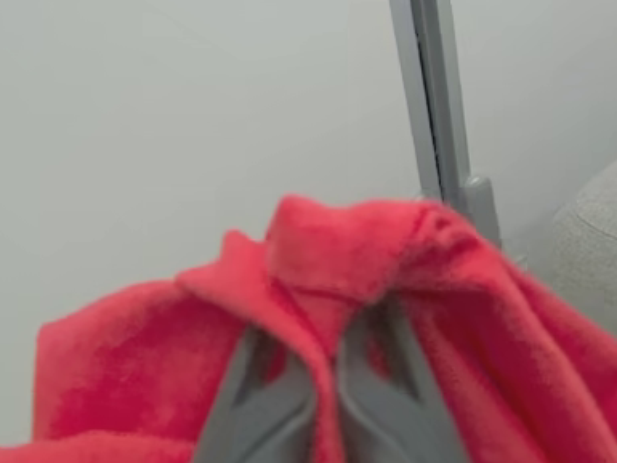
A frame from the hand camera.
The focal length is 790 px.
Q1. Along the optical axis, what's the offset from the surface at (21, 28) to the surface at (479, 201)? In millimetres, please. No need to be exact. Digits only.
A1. 311

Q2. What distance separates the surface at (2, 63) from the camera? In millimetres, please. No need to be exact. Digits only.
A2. 566

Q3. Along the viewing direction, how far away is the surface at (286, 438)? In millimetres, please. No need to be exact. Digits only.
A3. 77

